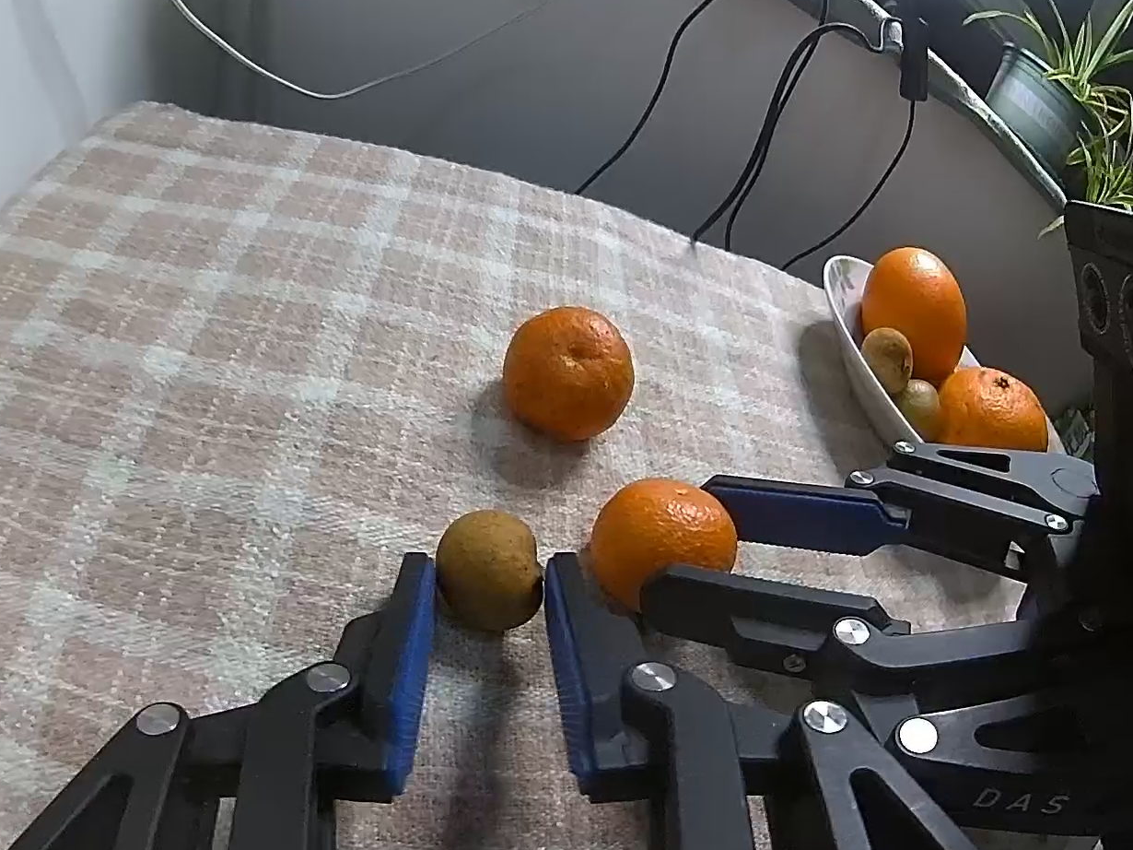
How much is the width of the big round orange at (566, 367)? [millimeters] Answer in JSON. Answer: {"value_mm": 37}
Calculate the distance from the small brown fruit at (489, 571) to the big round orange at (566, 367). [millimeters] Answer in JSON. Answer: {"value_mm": 61}
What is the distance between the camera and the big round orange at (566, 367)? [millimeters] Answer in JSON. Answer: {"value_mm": 151}
